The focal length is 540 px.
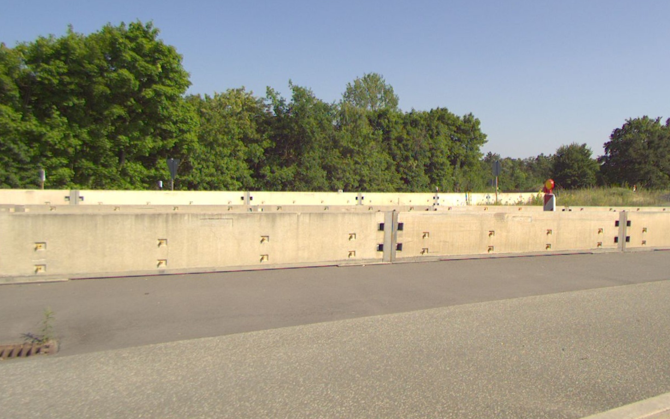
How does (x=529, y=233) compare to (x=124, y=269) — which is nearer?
(x=124, y=269)

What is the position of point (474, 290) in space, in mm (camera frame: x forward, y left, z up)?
(7112, -1868, -1037)

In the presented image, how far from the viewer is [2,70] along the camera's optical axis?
2537 centimetres

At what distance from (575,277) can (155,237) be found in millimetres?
6237

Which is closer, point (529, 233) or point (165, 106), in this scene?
point (529, 233)

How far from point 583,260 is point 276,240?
5.60 metres

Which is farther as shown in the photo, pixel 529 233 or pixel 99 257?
pixel 529 233

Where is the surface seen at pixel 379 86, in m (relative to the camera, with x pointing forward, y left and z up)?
(56.42, -4.70, 12.55)

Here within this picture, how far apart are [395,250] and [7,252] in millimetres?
5732

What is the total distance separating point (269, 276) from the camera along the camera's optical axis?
779 centimetres

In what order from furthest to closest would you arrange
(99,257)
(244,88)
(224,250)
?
(244,88) → (224,250) → (99,257)

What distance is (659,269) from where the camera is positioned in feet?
29.6

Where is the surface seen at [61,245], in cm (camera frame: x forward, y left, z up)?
(740, 361, -45)

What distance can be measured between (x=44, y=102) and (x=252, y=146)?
11609 mm

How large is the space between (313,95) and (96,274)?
96.4 ft

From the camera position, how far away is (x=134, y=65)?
30555 mm

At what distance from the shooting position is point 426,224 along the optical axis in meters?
9.60

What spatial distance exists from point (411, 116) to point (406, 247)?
149ft

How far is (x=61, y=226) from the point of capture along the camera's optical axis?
7.36 metres

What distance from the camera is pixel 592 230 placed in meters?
11.4

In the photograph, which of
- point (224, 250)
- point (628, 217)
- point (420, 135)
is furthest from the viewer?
point (420, 135)

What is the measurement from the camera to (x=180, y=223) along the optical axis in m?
7.92

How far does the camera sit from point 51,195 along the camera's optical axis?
54.2 ft
